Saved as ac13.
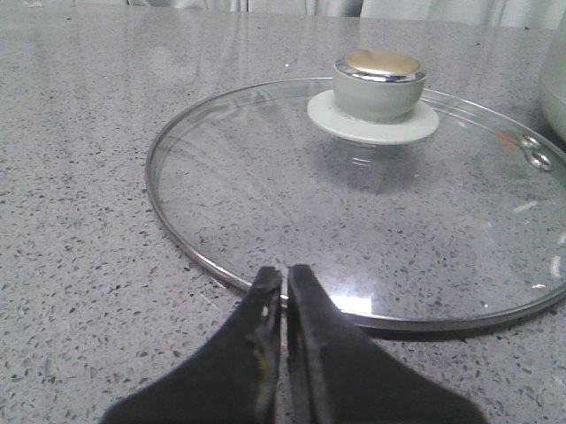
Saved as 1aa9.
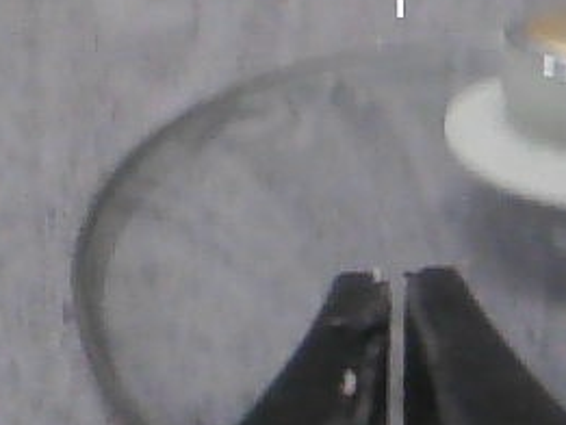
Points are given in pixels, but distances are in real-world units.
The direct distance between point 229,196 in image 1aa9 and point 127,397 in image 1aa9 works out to 8.3 cm.
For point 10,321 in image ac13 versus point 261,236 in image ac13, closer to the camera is point 10,321 in image ac13.
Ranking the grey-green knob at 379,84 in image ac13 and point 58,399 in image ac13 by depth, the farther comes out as the grey-green knob at 379,84 in image ac13.
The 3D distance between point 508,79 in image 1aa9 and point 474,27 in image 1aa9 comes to 17.3 cm.
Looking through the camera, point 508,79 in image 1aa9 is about 24.9 cm away.
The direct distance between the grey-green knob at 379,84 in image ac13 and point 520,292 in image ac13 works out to 11.1 cm.
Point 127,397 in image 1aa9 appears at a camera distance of 23.2 cm.
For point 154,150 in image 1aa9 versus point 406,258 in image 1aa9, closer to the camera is point 406,258 in image 1aa9.
